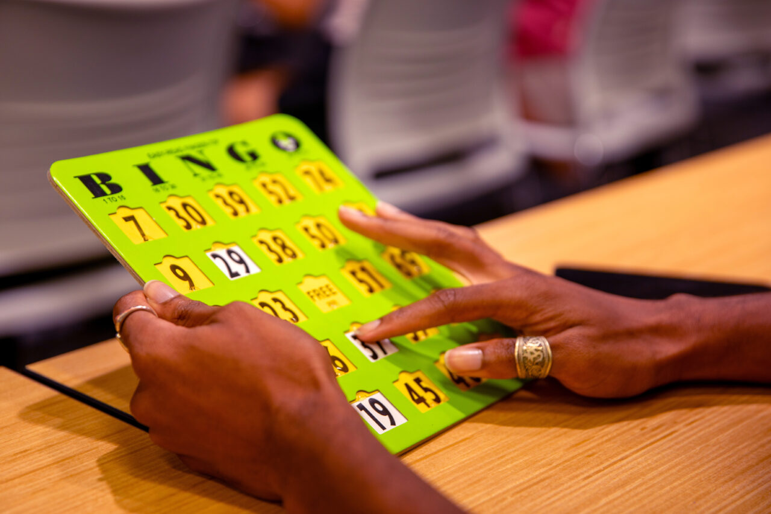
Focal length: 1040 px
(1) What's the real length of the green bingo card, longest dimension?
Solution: 0.215 meters
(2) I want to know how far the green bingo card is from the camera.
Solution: 0.485 meters
